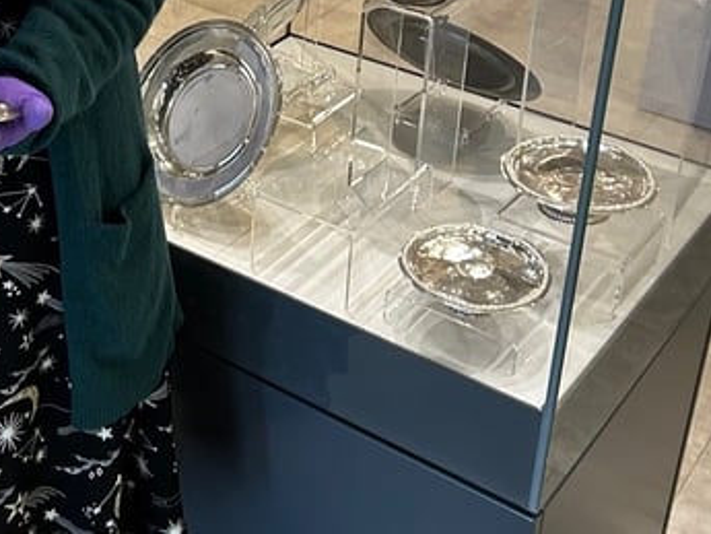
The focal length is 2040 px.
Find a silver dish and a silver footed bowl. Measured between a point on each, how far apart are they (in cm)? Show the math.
Silver dish: at (209, 110), depth ~ 222.2 cm
Silver footed bowl: at (565, 176), depth ~ 211.4 cm
Offset in the image plane ~ 37.2 cm
Depth offset = 222.2 - 211.4 = 10.8 cm
Total distance = sqrt(offset in the image plane**2 + depth offset**2) = sqrt(37.2**2 + 10.8**2) = 38.7 cm
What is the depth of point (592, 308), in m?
2.006
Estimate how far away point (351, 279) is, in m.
2.078
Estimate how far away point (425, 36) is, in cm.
213.9
